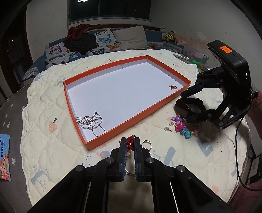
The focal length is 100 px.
Find the distance between the quilted bed cover at pixel [49, 147] and the camera. 13.5 centimetres
Of the two, the spot at pixel [162, 56] and the spot at pixel [208, 114], which is closest to the camera? The spot at pixel [208, 114]
Give the depth of the orange tray at pixel [131, 121] relative to the camera. 16.2 centimetres
distance from the orange tray at pixel [131, 121] to the quilted bed cover at pixel [49, 147]? 16.4 centimetres
